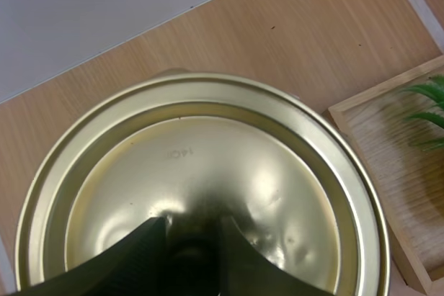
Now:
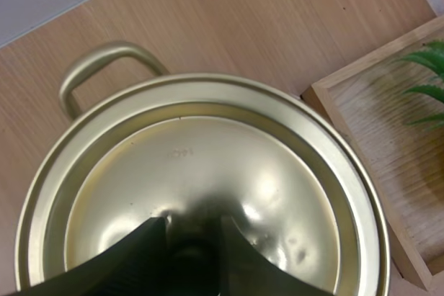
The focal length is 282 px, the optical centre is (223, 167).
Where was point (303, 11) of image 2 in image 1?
[324, 46]
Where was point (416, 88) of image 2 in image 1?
[422, 115]
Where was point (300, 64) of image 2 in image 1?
[319, 90]
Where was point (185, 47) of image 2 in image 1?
[222, 72]
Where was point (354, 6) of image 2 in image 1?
[369, 44]
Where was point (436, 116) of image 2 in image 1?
[437, 139]
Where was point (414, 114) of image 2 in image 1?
[420, 137]
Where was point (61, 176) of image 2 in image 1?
moved
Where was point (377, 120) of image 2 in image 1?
[385, 141]
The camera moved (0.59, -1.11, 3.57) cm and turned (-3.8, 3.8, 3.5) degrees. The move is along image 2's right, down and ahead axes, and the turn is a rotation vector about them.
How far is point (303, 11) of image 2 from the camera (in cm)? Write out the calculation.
Match in image 1: (324, 46)
Lens distortion: small
Without the rotation = (324, 46) rotated by (3.8, -3.8, -3.5) degrees = (298, 20)
Disparity in y = 20 - 11 = 9 px, too small to triangulate
Estimated depth ≈ 22.0 cm
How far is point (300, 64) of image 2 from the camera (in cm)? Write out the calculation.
Match in image 1: (319, 90)
Lens distortion: small
Without the rotation = (319, 90) rotated by (3.8, -3.8, -3.5) degrees = (295, 66)
Disparity in x = 295 - 300 = -5 px, too small to triangulate
Estimated depth ≈ 21.9 cm
